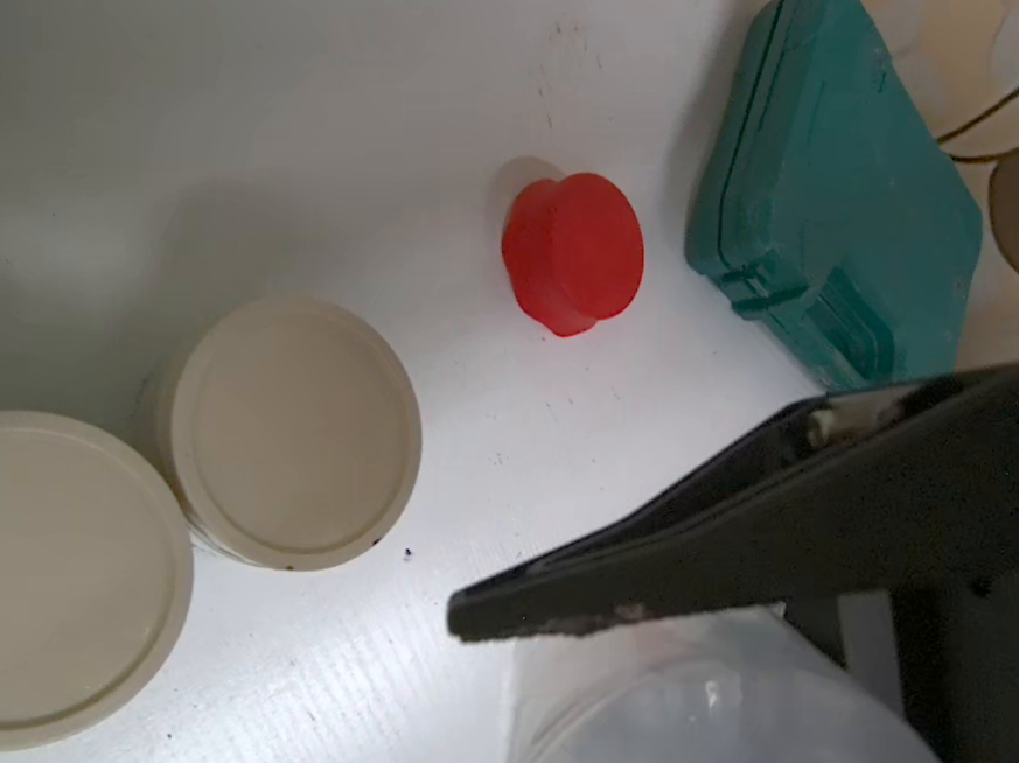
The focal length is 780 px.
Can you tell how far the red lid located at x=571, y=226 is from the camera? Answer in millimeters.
I'd estimate 362 millimeters.
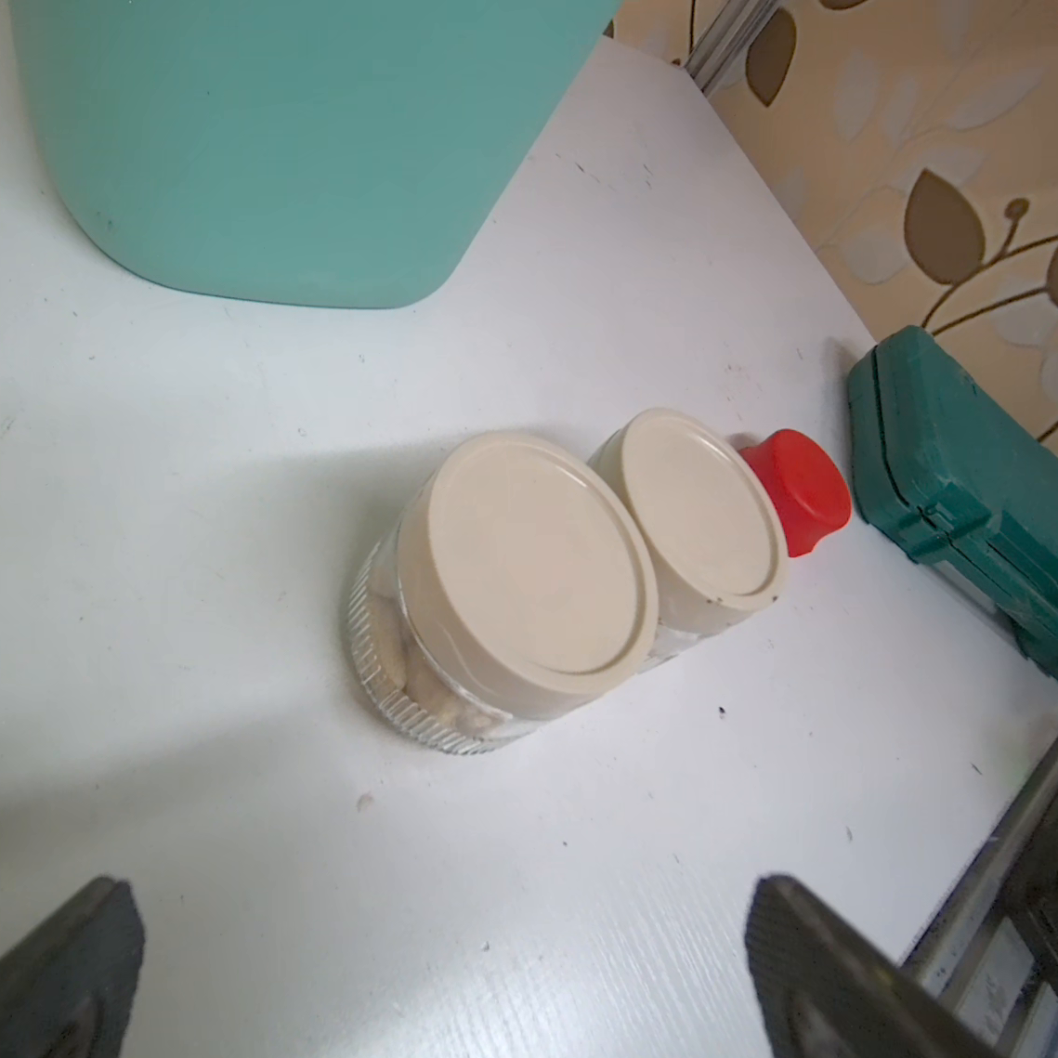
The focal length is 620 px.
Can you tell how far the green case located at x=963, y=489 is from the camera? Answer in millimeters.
I'd estimate 397 millimeters.
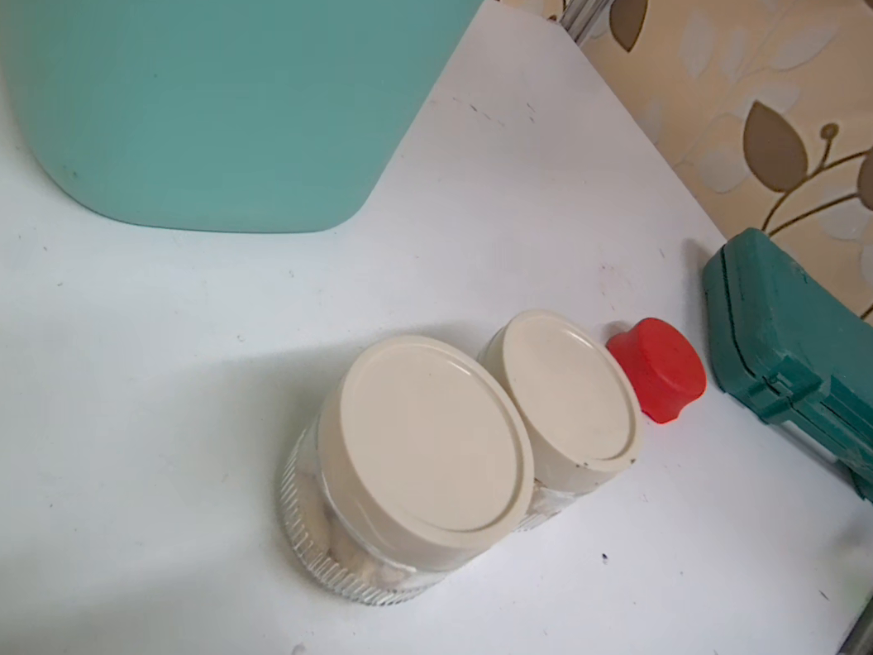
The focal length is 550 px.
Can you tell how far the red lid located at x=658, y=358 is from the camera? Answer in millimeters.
I'd estimate 381 millimeters.
